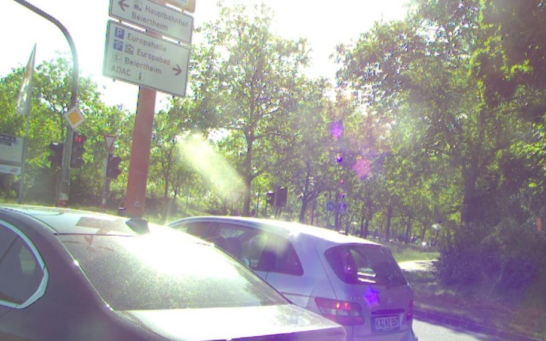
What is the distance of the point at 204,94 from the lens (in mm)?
36179

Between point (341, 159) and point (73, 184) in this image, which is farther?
point (73, 184)

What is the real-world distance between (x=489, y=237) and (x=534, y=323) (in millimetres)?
4780

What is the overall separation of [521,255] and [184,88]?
9327 millimetres

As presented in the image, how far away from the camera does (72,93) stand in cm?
4208

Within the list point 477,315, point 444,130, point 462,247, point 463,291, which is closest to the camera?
point 477,315

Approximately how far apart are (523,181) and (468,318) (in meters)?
4.59

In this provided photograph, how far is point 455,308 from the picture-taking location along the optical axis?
13724 millimetres

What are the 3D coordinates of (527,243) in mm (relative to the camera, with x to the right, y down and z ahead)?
(6672, 1803, 14695)

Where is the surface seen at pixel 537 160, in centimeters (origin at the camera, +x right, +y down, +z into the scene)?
(656, -26, 1406)

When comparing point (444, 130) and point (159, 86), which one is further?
point (444, 130)

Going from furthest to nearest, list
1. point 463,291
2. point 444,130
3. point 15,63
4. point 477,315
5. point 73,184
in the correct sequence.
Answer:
1. point 73,184
2. point 15,63
3. point 444,130
4. point 463,291
5. point 477,315

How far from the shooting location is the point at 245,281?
3473 mm

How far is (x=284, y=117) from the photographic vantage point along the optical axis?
33.6 meters

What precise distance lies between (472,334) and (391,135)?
1857 cm

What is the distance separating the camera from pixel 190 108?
34.5 m

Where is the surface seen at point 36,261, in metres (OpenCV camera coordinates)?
(-1.07, 0.41, 2.83)

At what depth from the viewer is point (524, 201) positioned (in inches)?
746

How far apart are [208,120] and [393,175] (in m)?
10.8

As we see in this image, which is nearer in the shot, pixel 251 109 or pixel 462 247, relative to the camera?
pixel 462 247

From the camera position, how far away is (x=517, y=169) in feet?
50.0

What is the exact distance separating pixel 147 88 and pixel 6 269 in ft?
36.4

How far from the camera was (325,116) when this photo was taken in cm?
3631
